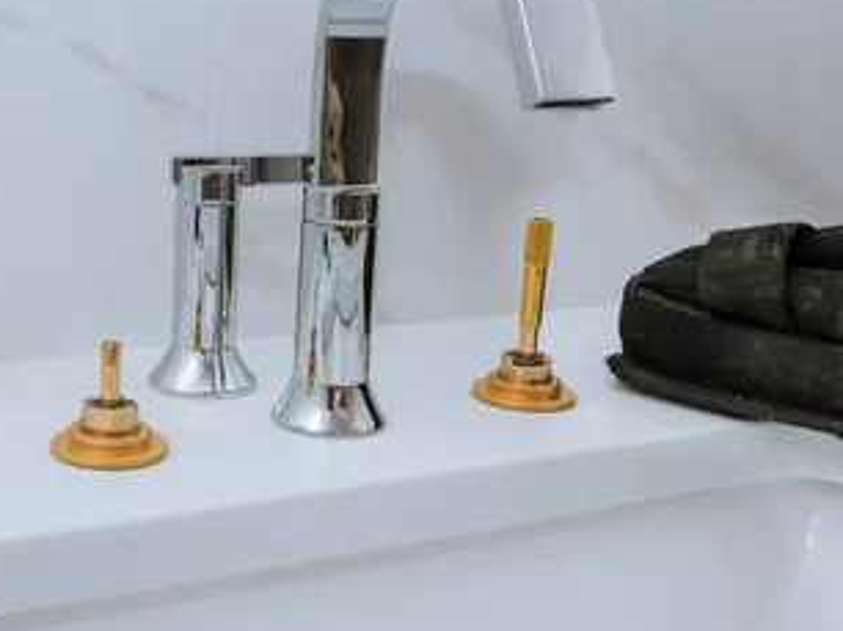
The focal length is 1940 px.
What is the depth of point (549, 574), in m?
0.761
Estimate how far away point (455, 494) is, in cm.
73.2
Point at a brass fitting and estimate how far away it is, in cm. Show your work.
Location: (527, 359)
Edge pixels: (522, 409), (541, 219)
Size in pixels = sqrt((541 - 522)^2 + (409 - 219)^2) = 191 px
Physical size: about 7.9 cm
Depth = focal length * physical size / size in pixels = 1940 * 7.9 / 191 = 80.2 cm
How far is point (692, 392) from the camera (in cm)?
80.9
